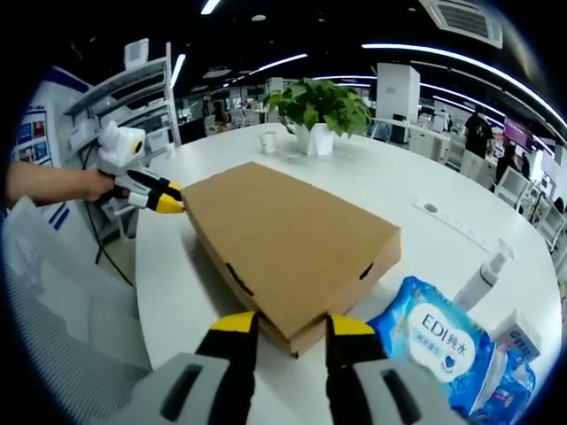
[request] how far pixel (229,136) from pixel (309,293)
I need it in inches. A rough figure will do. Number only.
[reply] 52
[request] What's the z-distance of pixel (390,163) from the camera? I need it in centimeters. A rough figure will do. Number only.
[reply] 61
